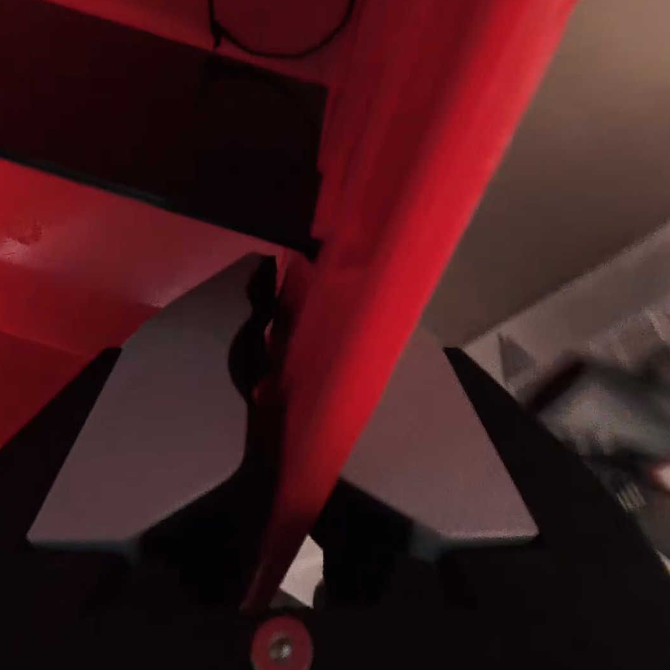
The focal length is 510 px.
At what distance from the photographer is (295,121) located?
0.11m

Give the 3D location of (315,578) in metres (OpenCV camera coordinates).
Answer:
(-0.023, 0.220, 0.494)

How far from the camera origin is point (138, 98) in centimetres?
9.2

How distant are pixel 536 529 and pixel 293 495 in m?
0.03

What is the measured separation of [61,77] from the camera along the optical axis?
0.292ft

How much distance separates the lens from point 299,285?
0.336ft

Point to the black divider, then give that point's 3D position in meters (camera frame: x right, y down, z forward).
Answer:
(9, 91), at (-0.056, -0.042, 0.080)

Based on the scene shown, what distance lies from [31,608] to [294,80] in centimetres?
11.8

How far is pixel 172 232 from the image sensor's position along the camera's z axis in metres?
0.16

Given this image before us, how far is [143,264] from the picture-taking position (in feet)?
0.57

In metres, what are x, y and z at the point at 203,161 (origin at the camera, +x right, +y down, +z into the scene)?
(-0.023, -0.030, 0.084)

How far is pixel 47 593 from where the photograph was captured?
59mm

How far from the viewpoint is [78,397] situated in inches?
3.27

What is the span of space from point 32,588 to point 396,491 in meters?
0.05
